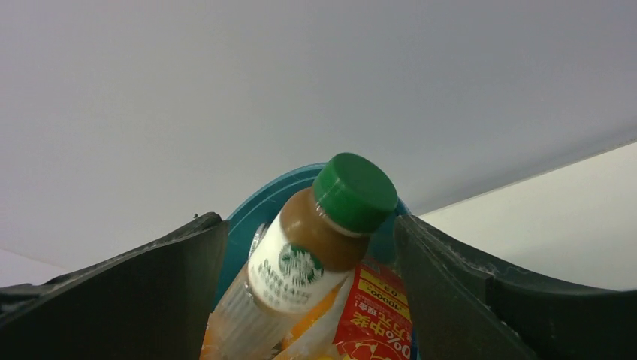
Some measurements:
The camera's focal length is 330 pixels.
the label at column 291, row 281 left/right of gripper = left
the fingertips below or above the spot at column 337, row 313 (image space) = above
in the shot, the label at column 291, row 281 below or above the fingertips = below
